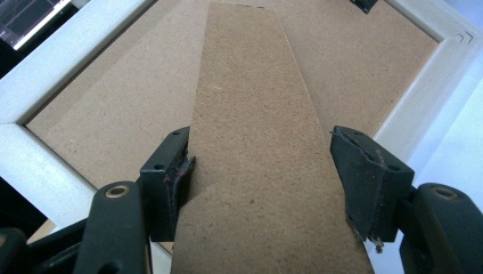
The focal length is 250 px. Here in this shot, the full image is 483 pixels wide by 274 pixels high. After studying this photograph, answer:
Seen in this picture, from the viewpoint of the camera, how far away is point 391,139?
168mm

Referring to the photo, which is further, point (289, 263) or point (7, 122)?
point (7, 122)

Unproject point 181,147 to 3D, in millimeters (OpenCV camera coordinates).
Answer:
(-20, 4, 84)

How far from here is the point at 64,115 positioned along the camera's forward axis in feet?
0.571

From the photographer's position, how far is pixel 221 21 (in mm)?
170

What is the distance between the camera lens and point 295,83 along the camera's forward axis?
0.122 meters

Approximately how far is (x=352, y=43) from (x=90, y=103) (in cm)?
20.8

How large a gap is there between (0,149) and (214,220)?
17.9cm

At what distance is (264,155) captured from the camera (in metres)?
0.088

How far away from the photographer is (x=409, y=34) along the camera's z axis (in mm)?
205

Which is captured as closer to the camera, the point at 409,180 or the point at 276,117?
the point at 409,180

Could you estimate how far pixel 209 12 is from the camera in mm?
181

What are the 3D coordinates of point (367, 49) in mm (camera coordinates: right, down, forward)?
(102, -71, 199)

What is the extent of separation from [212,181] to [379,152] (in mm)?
53

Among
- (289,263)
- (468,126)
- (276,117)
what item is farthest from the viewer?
(468,126)

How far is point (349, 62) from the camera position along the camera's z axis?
0.640ft

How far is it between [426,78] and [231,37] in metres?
0.147
